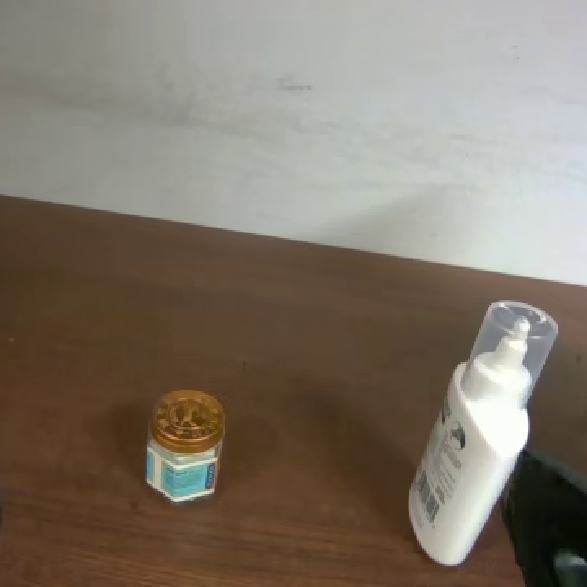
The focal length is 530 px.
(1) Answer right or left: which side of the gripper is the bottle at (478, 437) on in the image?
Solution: right
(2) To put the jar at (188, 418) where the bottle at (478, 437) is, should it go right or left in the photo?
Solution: right
